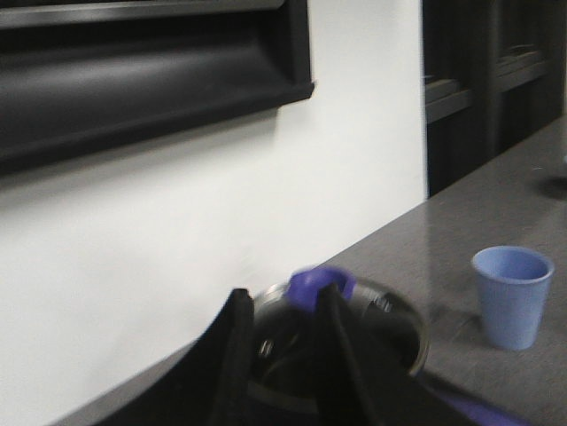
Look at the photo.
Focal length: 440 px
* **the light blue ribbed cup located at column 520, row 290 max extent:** 12.2 cm
